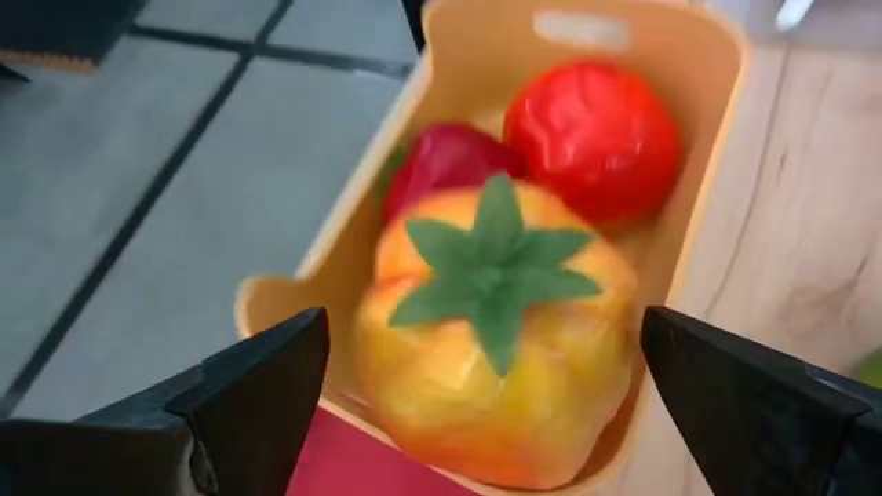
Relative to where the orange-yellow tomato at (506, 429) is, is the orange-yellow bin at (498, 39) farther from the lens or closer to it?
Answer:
Farther
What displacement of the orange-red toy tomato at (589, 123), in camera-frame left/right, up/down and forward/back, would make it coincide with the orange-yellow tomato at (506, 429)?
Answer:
Left: 0.046 metres; down: 0.094 metres; back: 0.085 metres
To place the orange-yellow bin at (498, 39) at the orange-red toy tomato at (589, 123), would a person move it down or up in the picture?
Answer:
Down
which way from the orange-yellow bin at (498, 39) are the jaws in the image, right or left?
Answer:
Left
